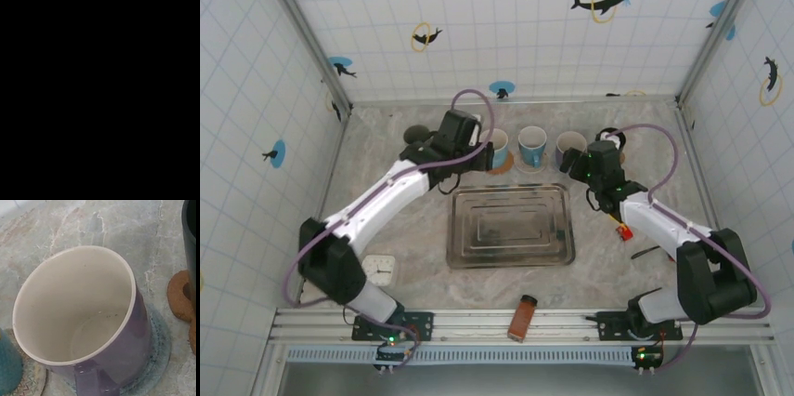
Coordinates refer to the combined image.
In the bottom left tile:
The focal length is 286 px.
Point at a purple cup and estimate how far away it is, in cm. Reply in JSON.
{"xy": [80, 311], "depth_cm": 25.0}
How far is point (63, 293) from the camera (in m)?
0.226
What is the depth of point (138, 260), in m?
0.288
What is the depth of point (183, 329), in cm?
23.8
